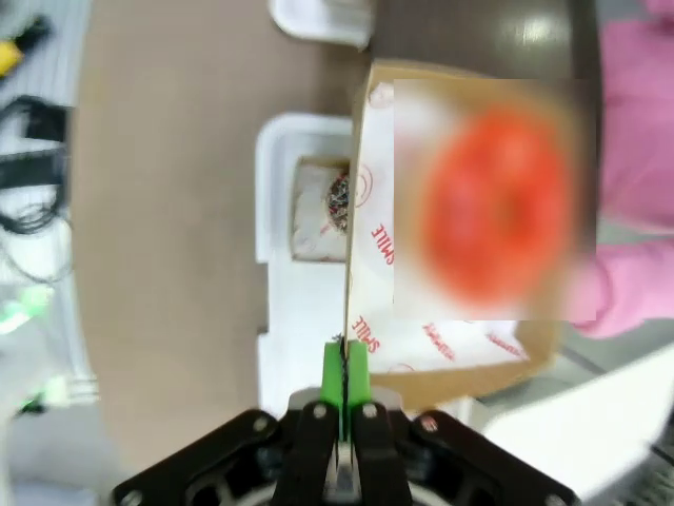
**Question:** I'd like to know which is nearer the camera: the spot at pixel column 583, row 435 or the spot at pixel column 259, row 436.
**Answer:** the spot at pixel column 259, row 436

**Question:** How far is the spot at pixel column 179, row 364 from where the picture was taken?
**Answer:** 492 millimeters

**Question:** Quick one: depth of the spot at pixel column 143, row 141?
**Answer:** 417 millimeters

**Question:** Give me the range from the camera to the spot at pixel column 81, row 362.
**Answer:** 589 millimeters

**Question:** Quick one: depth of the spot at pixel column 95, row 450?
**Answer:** 1299 millimeters

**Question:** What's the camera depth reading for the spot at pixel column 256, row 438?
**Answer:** 106 millimeters

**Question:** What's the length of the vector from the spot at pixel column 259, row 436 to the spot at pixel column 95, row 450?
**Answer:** 1773 millimeters

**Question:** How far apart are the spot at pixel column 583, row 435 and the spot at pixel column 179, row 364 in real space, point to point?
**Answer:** 1112 millimeters

